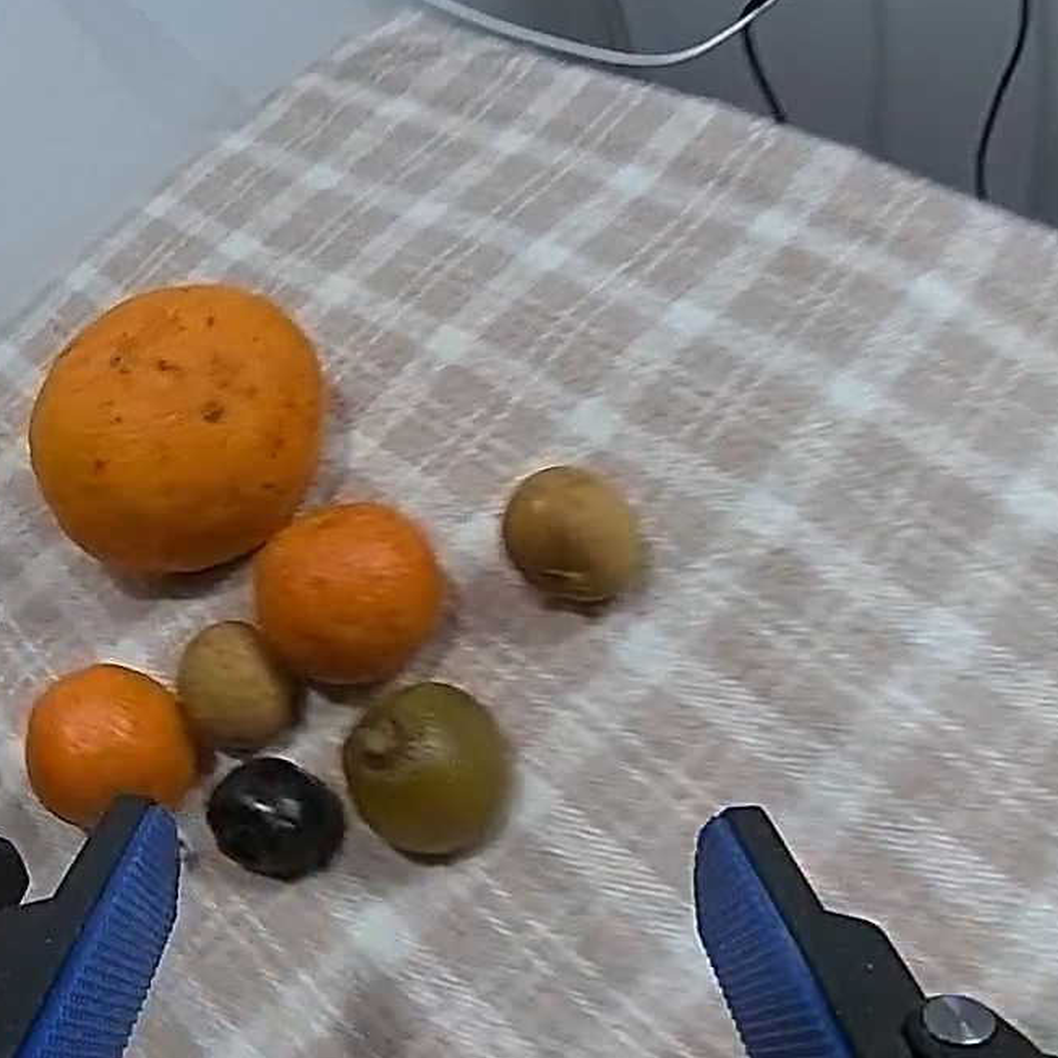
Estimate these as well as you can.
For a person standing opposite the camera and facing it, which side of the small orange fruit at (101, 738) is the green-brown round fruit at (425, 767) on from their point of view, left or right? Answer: left
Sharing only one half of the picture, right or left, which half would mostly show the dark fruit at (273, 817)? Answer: left
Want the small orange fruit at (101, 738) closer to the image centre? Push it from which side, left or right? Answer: left
